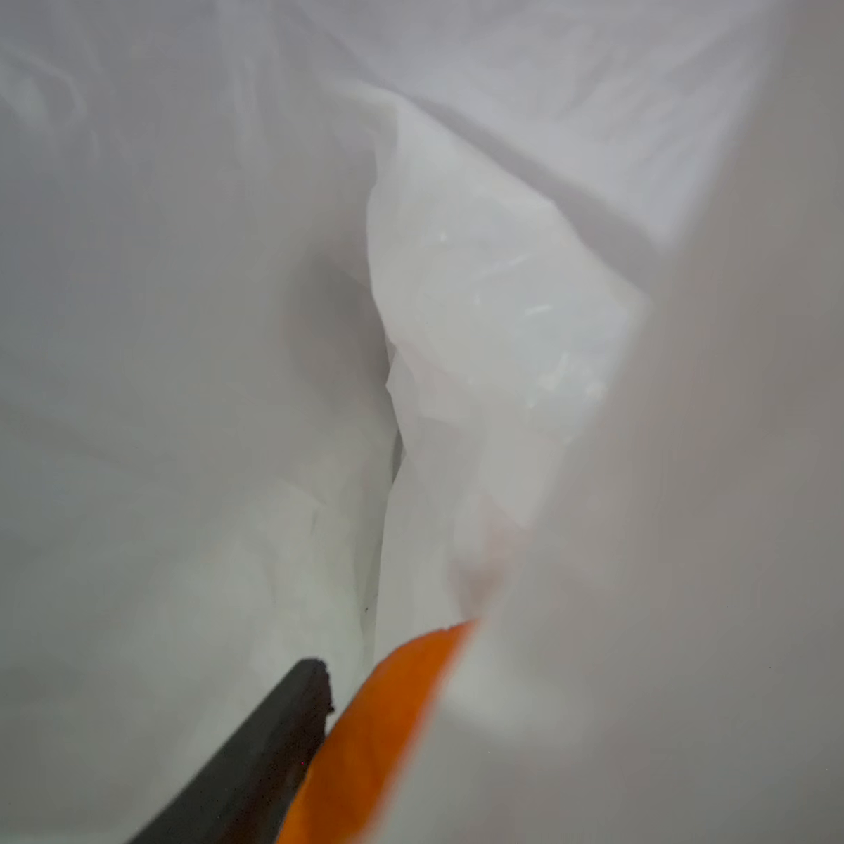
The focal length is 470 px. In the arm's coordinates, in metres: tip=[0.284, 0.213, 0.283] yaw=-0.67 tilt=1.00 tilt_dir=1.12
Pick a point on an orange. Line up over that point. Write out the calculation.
Orange: at (387, 730)
Where the gripper would land: (478, 678)
Gap right in the picture ≈ 0.003 m
Gap up in the picture ≈ -0.005 m
Picture right, in the arm's axes = (cos(yaw), sin(yaw)) = (cos(-0.67), sin(-0.67)) = (0.784, -0.621)
Picture up, in the arm's axes = (-sin(yaw), cos(yaw)) = (0.621, 0.784)
Move = gap right × picture right + gap up × picture up = 0.003 × (0.784, -0.621) + (-0.005) × (0.621, 0.784) = (-0.001, -0.006) m
Target = tip + move = (0.284, 0.213) + (-0.001, -0.006) = (0.283, 0.207) m
Length of the move = √((-0.001)² + (-0.006)²) = 0.006 m
Lined up to begin with (within 0.02 m)? 0.006 < 0.02, so yes
